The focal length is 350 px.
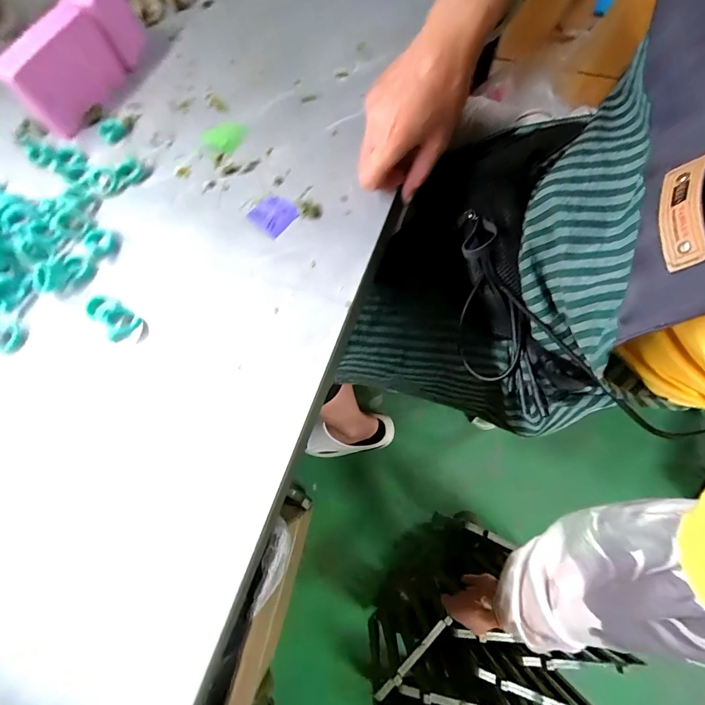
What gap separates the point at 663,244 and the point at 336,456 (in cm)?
84.8

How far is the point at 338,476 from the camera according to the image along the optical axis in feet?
3.052

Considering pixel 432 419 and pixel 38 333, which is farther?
pixel 432 419

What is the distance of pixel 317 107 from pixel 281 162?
85mm

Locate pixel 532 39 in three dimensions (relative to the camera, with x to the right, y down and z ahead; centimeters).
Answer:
(35.2, -61.4, 69.0)

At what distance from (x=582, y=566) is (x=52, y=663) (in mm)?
440

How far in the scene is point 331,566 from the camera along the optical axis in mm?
866

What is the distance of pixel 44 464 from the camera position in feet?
1.033

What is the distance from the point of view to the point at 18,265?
33.6 centimetres

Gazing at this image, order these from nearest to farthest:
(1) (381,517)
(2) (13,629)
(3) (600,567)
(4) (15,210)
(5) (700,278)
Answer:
(5) (700,278) < (2) (13,629) < (3) (600,567) < (4) (15,210) < (1) (381,517)

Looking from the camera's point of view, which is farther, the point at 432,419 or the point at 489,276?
the point at 432,419

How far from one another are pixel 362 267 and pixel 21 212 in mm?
349

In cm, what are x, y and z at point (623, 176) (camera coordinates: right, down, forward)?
(22.6, -14.7, 29.5)

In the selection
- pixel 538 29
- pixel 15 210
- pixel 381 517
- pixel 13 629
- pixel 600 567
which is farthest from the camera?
pixel 381 517

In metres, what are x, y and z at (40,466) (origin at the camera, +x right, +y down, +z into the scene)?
(-0.279, 0.102, 0.315)

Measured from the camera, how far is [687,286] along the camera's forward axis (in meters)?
0.170

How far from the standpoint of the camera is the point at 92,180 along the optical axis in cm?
37.0

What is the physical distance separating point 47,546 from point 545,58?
1.099m

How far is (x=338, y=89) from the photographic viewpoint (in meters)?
0.411

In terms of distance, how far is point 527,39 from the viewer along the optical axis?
2.259 ft

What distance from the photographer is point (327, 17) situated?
501 mm

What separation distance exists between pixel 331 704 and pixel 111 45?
138.3cm

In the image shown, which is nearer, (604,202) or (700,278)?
(700,278)
